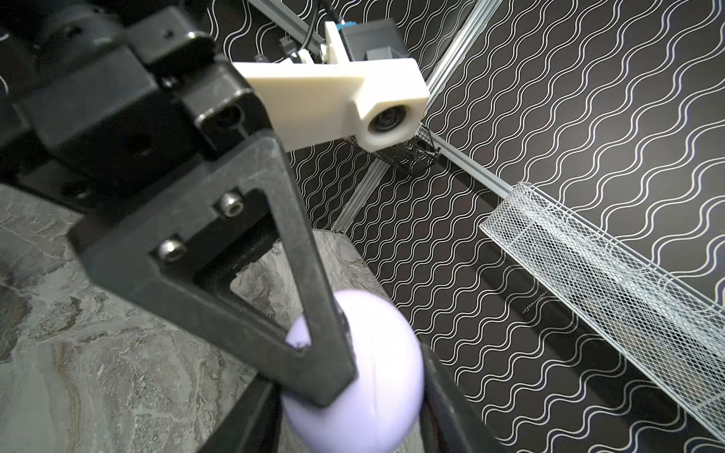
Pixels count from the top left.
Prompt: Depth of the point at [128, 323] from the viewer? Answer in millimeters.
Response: I'd say 317 mm.

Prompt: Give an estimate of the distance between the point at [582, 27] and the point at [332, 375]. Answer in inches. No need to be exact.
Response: About 32 in.

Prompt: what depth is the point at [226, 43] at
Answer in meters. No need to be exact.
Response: Roughly 0.43 m from the viewpoint.

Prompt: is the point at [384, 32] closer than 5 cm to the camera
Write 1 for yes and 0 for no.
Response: 0

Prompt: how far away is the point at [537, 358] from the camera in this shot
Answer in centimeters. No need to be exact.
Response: It's 52 cm away.

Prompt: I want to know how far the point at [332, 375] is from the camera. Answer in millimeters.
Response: That's 75 mm.

